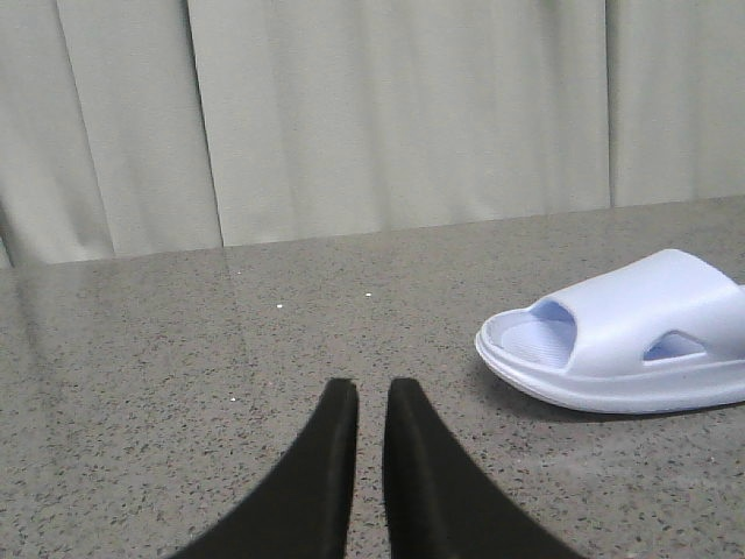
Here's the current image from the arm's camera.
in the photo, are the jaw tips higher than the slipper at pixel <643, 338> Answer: No.
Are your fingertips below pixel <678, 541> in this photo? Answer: No.
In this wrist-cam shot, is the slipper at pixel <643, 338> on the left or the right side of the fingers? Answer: right
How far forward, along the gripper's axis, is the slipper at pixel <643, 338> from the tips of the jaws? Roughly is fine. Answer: I'd say 6 inches.
